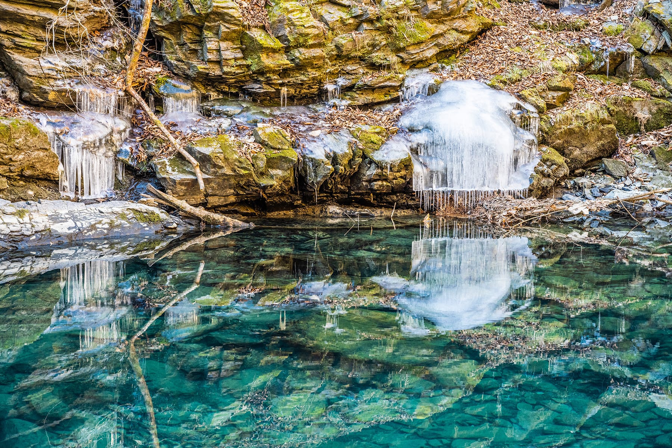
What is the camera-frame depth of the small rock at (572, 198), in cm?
927.3
